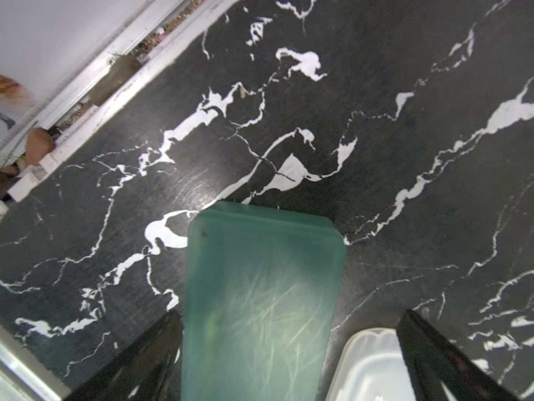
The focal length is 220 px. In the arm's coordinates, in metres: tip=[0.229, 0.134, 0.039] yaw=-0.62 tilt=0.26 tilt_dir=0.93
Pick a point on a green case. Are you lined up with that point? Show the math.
Green case: at (266, 258)
Where the gripper would land: (291, 313)
Error right in the image ≈ -0.010 m
Error up in the image ≈ 0.025 m
Image right, in the arm's axes = (cos(yaw), sin(yaw)) = (cos(-0.62), sin(-0.62)) = (0.814, -0.581)
Image up, in the arm's axes = (-sin(yaw), cos(yaw)) = (0.581, 0.814)
Move = error right · image right + error up · image up = -0.010 · (0.814, -0.581) + 0.025 · (0.581, 0.814) = (0.006, 0.026) m
Goal = tip + move = (0.229, 0.134) + (0.006, 0.026) = (0.235, 0.160) m
Distance to move = √(0.006² + 0.026²) = 0.027 m
Lined up (within 0.02 m)? 0.027 ≥ 0.02, so no
